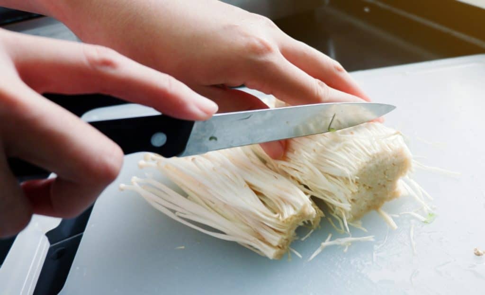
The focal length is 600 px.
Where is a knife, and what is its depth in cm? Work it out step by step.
Pixel: (229, 129)
Endpoints: (11, 166), (391, 108)
Apparent size = √((391 − 11)² + (166 − 108)²) = 384 px
True size ≈ 19.0 cm
Depth = focal length × true size / apparent size = 600 × 19.0 / 384 = 29.7 cm
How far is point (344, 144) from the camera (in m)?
0.330
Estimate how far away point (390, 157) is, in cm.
32.2
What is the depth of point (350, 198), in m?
0.321
